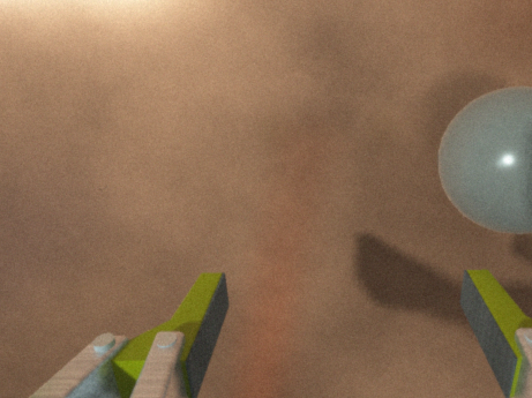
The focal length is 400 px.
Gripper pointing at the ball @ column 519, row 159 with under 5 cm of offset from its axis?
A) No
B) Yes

A

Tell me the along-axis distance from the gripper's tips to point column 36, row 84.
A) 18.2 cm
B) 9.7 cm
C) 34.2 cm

B

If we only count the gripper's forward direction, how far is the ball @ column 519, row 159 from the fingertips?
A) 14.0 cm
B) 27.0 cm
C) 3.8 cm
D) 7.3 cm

C

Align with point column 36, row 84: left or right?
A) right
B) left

B

